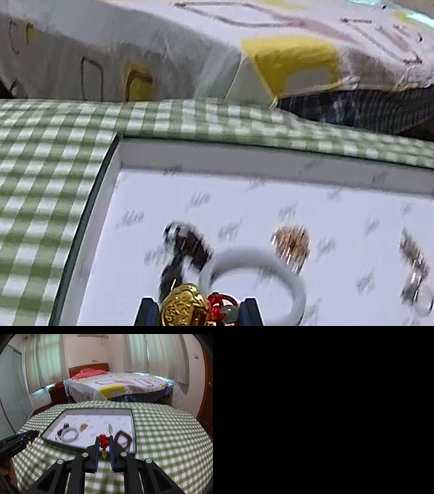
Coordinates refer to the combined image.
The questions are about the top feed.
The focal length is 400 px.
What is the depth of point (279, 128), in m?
0.478
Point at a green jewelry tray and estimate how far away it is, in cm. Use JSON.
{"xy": [71, 288], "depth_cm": 21.7}
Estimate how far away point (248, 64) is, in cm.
50.6
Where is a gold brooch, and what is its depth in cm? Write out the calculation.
Location: (290, 241)
Endpoints: (278, 229), (307, 257)
Apparent span = √((307 - 278)² + (257 - 229)²) = 40 px
Actual span ≈ 3.0 cm
Depth = focal length × actual span / apparent span = 400 × 3.0 / 40 = 30.0 cm
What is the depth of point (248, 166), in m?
0.356
